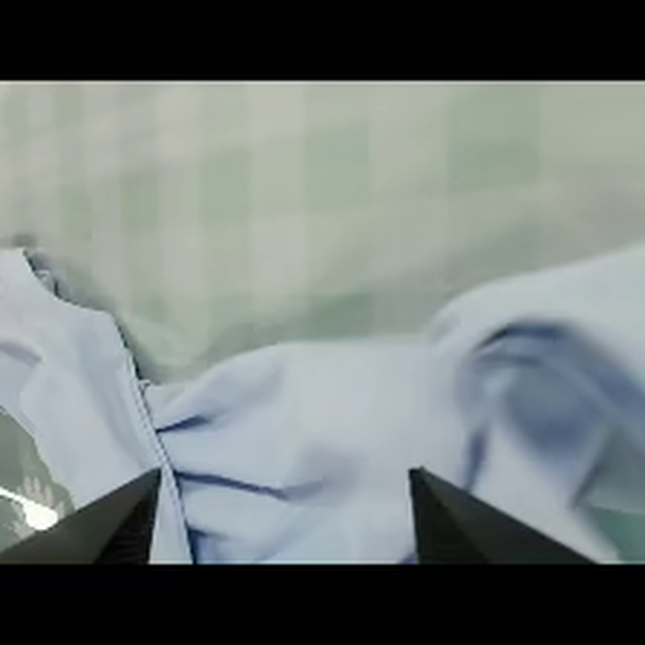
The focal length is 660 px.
Guess how far the point at (623,203) is from the lens. In inches, please. Answer: roughly 9.3 inches
Quick check: how far is the point at (623,203) from the point at (444,133)? In inches, please. Answer: roughly 3.1 inches
quick q: the point at (87,254) under 30 inches from the cam? Answer: yep
Along the camera's depth axis, how much farther is the point at (84,131) than the point at (444,133)? In inches, please. Answer: roughly 7.4 inches
